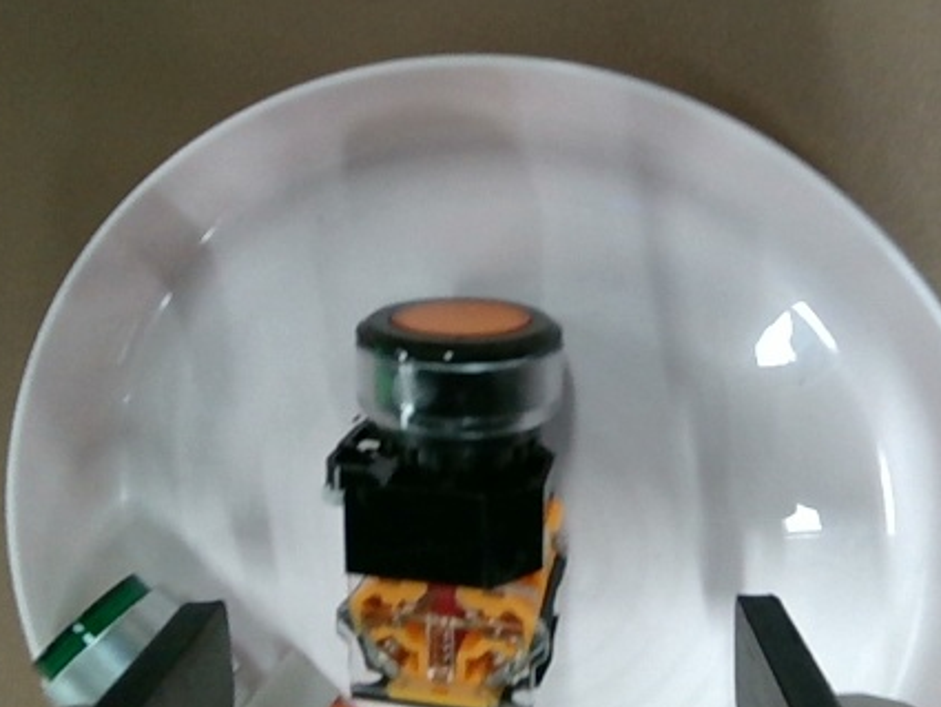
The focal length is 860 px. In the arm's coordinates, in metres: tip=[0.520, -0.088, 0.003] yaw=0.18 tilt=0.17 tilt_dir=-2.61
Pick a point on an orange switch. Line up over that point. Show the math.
Orange switch: pixel (459, 477)
Spot straight below the gripper: (482, 612)
Error right in the image ≈ 0.003 m
Error up in the image ≈ 0.036 m
Image right, in the arm's axes = (cos(yaw), sin(yaw)) = (cos(0.18), sin(0.18)) = (0.984, 0.179)
Image up, in the arm's axes = (-sin(yaw), cos(yaw)) = (-0.179, 0.984)
Move = error right × image right + error up × image up = 0.003 × (0.984, 0.179) + 0.036 × (-0.179, 0.984) = (-0.003, 0.036) m
Goal = tip + move = (0.520, -0.088) + (-0.003, 0.036) = (0.517, -0.052) m
Length of the move = √((-0.003)² + 0.036²) = 0.036 m
Lined up already (within 0.02 m)? 0.036 ≥ 0.02, so no
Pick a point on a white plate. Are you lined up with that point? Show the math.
White plate: pixel (891, 431)
Spot straight below the gripper: (482, 612)
Error right in the image ≈ 0.074 m
Error up in the image ≈ 0.038 m
Image right, in the arm's axes = (cos(yaw), sin(yaw)) = (cos(0.18), sin(0.18)) = (0.984, 0.179)
Image up, in the arm's axes = (-sin(yaw), cos(yaw)) = (-0.179, 0.984)
Move = error right × image right + error up × image up = 0.074 × (0.984, 0.179) + 0.038 × (-0.179, 0.984) = (0.066, 0.051) m
Goal = tip + move = (0.520, -0.088) + (0.066, 0.051) = (0.586, -0.037) m
Length of the move = √(0.066² + 0.051²) = 0.083 m
Lined up (within 0.02 m)? 0.083 ≥ 0.02, so no
